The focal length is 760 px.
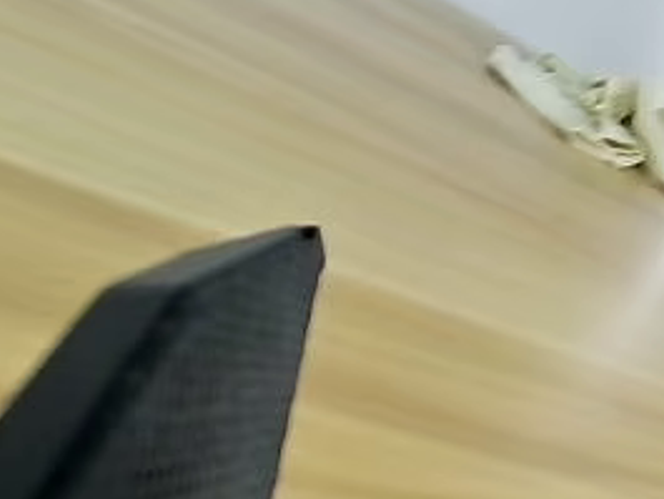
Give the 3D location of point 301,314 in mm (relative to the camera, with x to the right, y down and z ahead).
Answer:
(-3, 8, 100)

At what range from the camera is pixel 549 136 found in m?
0.618

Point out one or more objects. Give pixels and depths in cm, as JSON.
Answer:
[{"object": "small cream cloth", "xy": [602, 111], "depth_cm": 68.0}]

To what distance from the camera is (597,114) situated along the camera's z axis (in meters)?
0.677

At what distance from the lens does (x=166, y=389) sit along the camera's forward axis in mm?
68

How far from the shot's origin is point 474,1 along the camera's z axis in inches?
30.24

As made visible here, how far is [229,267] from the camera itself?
0.259 feet

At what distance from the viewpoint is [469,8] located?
772 mm

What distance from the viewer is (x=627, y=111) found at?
2.242 ft

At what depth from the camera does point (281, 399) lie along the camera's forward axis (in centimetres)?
9.5
